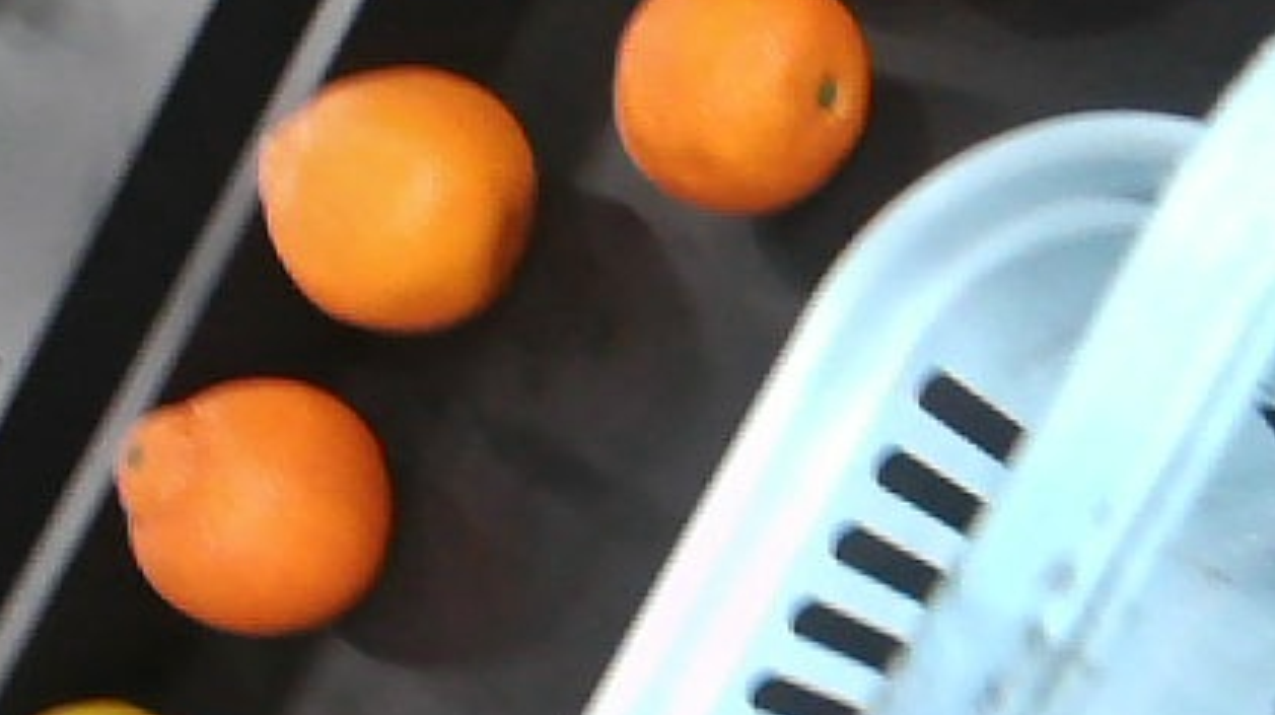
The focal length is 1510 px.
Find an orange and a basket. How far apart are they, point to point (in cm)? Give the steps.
Orange: at (394, 181), depth ~ 49.4 cm
Basket: at (1166, 494), depth ~ 12.2 cm
Gap in the image plane ~ 16.9 cm
Depth gap = 49.4 - 12.2 = 37.2 cm
Straight-line distance = sqrt(gap in the image plane**2 + depth gap**2) = sqrt(16.9**2 + 37.2**2) = 40.9 cm
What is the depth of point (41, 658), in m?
0.589
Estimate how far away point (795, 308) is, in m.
0.466
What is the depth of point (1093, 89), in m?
0.419
